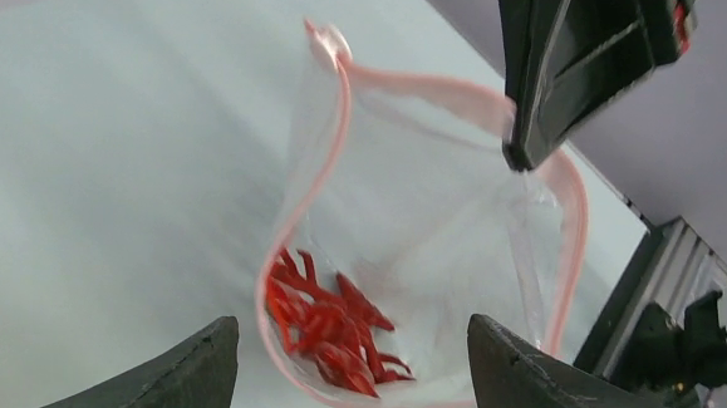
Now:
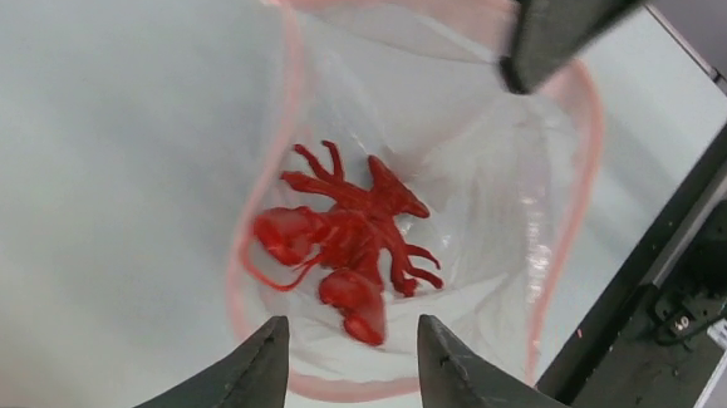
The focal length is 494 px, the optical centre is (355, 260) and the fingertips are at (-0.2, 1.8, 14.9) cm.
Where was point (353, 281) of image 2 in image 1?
[346, 352]
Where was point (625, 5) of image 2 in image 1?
[589, 111]
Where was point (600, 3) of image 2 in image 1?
[572, 109]
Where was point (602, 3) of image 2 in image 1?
[572, 109]
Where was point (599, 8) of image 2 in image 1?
[571, 113]
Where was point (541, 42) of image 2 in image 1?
[537, 131]
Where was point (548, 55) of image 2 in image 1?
[542, 142]
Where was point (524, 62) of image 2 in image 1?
[526, 145]
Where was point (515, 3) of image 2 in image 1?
[514, 104]
